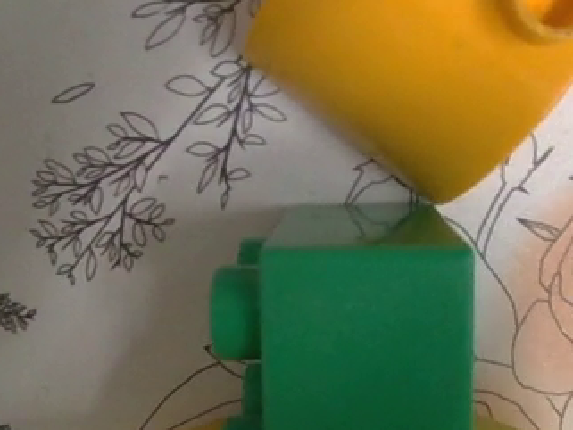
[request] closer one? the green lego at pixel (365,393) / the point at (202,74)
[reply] The green lego at pixel (365,393).
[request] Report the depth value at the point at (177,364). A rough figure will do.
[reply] 10 cm.
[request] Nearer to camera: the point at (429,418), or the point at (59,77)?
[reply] The point at (429,418).
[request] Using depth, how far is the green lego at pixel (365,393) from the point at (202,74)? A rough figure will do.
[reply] 5 cm.
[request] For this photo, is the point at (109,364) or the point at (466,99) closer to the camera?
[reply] The point at (466,99).
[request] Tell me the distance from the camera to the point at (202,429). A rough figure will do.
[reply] 9 cm.
